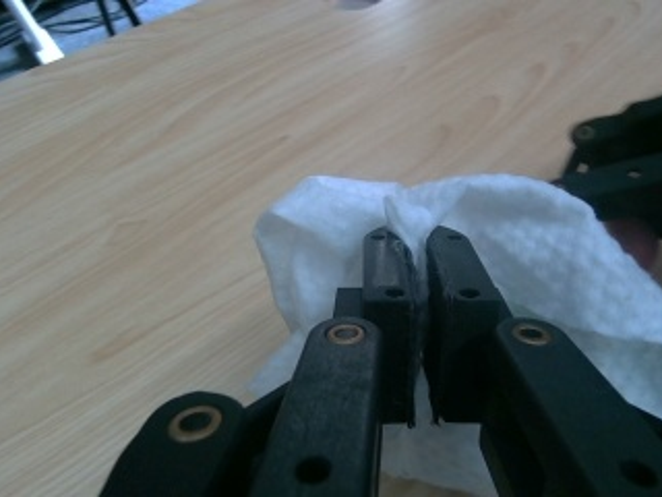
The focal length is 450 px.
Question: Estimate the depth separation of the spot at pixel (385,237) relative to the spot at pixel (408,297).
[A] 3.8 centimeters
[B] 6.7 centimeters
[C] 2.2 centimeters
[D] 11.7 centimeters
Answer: [C]

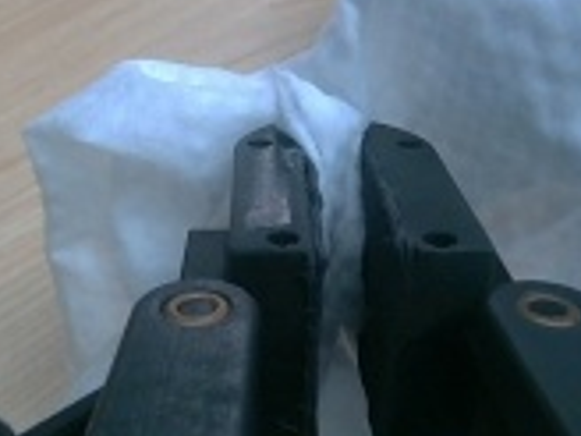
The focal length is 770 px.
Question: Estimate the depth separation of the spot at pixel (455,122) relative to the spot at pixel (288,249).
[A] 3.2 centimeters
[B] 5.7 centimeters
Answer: [A]

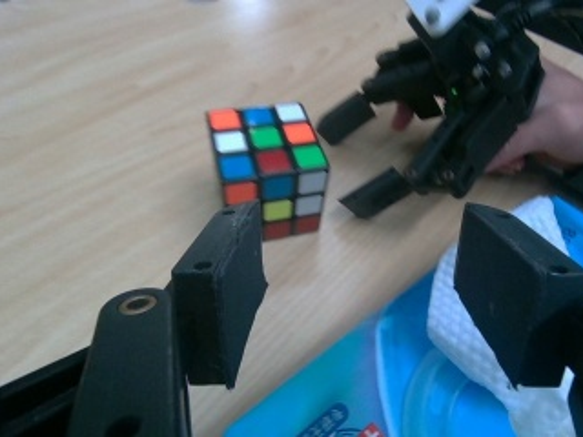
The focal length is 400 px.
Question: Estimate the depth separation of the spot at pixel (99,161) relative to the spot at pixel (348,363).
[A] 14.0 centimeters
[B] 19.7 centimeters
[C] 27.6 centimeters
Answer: [A]

